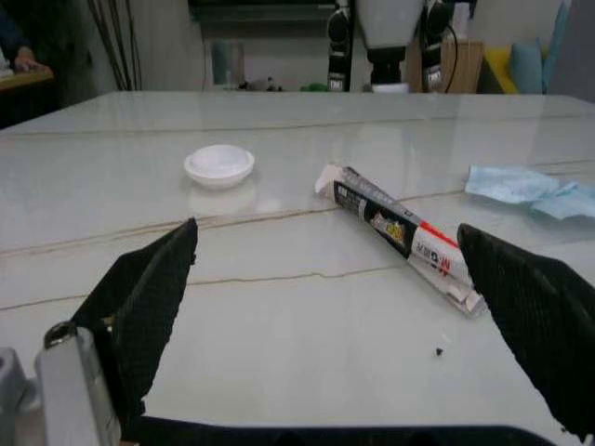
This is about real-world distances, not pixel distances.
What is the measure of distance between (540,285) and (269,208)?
29.1 cm

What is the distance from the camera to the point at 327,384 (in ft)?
0.62

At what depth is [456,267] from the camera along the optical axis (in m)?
0.23

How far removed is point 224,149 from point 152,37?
246.1cm

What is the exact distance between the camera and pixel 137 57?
2.34 meters

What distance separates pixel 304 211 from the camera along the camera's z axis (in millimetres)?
350

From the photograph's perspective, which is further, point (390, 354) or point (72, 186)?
point (72, 186)

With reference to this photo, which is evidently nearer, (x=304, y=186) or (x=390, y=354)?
(x=390, y=354)

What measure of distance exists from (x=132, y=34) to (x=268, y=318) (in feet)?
8.52

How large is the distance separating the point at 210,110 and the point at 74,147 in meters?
0.29

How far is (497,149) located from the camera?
1.623 ft

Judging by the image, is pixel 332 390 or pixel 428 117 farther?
pixel 428 117

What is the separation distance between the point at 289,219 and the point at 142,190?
20.8cm

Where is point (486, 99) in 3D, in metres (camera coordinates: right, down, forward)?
(0.497, -0.246, 0.778)

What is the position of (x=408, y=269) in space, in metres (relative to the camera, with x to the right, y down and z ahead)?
(0.101, 0.030, 0.269)

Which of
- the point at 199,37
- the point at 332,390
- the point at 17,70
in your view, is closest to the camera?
the point at 332,390

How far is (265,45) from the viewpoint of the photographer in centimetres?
235.2

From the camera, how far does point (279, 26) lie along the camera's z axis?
229.8 cm

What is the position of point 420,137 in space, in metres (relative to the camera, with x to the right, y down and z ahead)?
(0.227, -0.120, 0.545)

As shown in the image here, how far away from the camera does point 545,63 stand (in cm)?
201.0

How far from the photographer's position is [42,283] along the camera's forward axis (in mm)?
260

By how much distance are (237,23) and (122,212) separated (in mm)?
2294

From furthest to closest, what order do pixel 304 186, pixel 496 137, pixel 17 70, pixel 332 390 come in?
pixel 17 70, pixel 496 137, pixel 304 186, pixel 332 390
